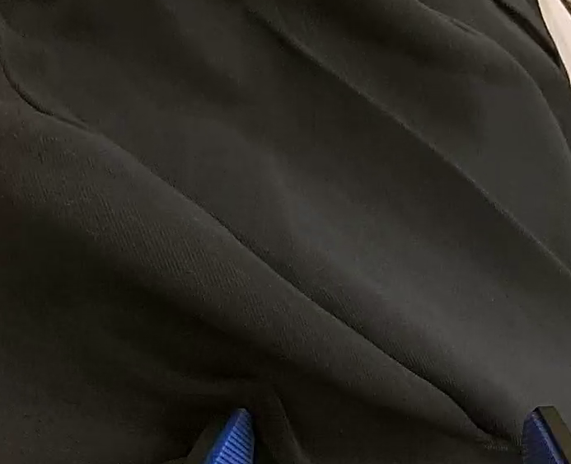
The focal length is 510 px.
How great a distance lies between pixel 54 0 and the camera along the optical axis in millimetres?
128

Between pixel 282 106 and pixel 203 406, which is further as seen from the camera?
pixel 282 106

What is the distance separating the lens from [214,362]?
11.3cm

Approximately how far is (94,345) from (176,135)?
0.058 m

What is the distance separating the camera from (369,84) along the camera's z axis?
163 mm

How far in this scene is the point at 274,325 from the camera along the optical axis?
0.106m

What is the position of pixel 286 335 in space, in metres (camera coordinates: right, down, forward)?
(0.000, 0.022, 0.107)

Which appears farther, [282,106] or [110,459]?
[282,106]

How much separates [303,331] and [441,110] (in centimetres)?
10.5

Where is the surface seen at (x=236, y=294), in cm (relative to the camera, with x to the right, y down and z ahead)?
(-1.0, 1.3, 10.4)

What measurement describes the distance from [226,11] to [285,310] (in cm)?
9.6

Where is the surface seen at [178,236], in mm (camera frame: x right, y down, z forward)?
(-22, 1, 102)

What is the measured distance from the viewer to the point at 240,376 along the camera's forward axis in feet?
0.375

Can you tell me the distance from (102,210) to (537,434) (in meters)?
0.102

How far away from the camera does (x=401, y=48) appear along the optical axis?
167mm

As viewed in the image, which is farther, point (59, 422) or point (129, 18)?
point (129, 18)

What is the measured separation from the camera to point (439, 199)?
162 millimetres

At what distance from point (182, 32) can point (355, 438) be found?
4.79 inches

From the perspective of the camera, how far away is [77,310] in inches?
4.20

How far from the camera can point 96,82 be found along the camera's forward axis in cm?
12.9

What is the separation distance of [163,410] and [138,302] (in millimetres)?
26
